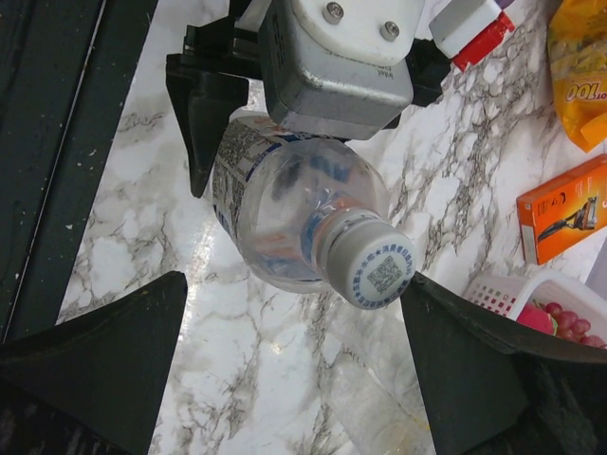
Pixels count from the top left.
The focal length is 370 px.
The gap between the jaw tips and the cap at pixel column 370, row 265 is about 0.040 m.
